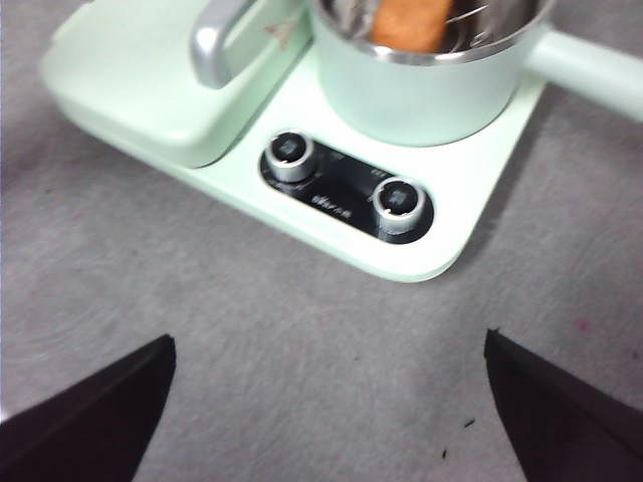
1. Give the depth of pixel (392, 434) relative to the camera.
0.304 m
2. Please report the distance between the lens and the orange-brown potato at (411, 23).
0.287 m
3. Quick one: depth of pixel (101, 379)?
0.096 m
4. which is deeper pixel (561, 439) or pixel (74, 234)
pixel (74, 234)
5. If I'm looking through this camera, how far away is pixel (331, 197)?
0.317 m
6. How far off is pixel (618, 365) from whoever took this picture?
0.311 m
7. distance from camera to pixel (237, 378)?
0.326 m
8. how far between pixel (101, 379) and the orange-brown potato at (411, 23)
0.272 m
